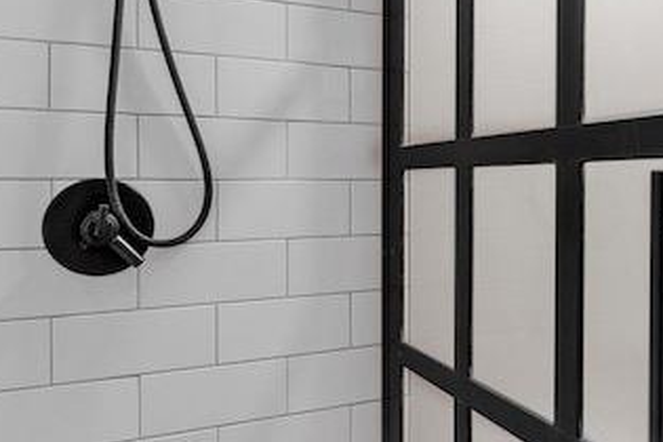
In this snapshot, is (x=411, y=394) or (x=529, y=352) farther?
(x=411, y=394)

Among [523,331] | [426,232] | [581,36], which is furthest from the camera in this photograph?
[426,232]

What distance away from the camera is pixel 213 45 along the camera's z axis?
124 centimetres

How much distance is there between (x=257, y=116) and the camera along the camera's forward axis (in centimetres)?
128

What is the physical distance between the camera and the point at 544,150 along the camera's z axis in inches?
33.4

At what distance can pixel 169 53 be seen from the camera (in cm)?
111

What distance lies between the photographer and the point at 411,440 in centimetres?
129

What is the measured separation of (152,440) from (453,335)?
0.54m

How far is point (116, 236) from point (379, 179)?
0.48 m

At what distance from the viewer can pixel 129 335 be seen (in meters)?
1.23

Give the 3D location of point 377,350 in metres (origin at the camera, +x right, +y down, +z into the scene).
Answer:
(0.09, 0.25, 1.38)

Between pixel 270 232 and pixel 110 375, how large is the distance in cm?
35

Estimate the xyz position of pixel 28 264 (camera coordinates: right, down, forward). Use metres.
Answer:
(-0.46, 0.07, 1.17)

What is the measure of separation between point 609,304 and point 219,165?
731mm

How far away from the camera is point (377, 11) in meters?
1.35

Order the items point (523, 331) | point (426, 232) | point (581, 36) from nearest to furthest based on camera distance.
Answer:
point (581, 36)
point (523, 331)
point (426, 232)

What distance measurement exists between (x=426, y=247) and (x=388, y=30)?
0.43 m

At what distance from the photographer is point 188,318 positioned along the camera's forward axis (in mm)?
1253

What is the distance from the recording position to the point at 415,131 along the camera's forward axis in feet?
4.07

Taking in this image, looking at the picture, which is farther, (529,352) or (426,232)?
(426,232)

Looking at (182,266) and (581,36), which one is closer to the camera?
(581,36)

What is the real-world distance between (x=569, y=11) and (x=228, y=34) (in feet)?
2.12

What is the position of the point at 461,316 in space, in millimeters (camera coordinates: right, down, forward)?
(203, 147, 1066)
